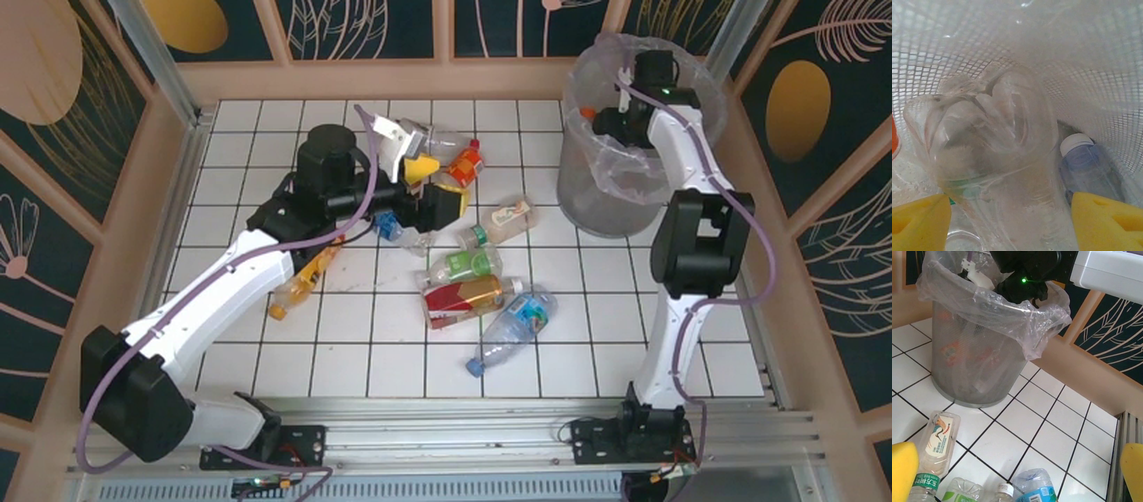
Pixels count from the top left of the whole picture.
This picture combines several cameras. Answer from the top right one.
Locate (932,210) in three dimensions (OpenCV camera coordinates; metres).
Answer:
(-0.031, 0.031, 0.073)

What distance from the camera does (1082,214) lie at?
8.2cm

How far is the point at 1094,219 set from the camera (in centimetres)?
7.2

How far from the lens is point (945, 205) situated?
0.085 metres

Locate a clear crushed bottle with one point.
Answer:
(995, 157)

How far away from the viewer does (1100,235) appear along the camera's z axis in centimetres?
6.8

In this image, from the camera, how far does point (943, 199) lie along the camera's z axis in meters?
0.083

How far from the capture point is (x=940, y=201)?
80 millimetres

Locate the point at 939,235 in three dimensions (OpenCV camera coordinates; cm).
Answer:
(-3.1, 4.3, 7.8)

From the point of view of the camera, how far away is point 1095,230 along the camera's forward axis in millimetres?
71

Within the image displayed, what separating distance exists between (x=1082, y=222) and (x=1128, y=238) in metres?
0.026

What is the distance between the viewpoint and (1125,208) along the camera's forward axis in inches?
2.95
